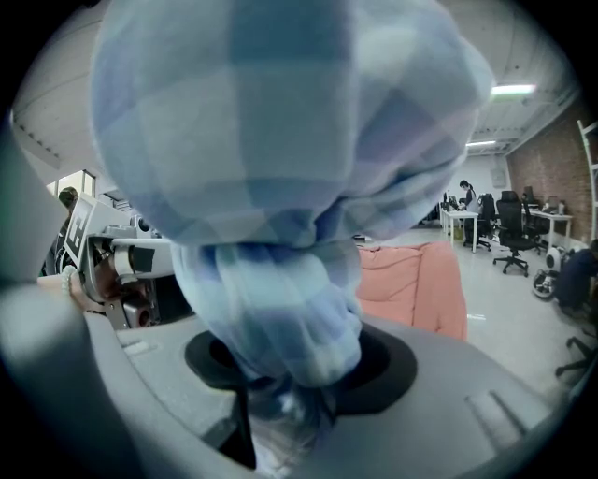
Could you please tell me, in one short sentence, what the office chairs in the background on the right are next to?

The office chairs are next to white tables.

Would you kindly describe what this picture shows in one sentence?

A wide-angle view from a grey device shows a bunched blue and white checked fabric close to the camera, with a pinkish-orange object behind it and a room with desks, chairs and people in the background.

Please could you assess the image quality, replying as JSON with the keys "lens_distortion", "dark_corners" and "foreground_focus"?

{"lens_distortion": "strong, fisheye-like", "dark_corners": true, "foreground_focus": "soft"}

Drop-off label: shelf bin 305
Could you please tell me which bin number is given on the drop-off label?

The drop-off label gives bin number 305.

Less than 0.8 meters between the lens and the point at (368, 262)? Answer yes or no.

Yes

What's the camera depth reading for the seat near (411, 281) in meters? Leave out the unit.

0.479

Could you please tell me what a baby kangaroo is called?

A joey.

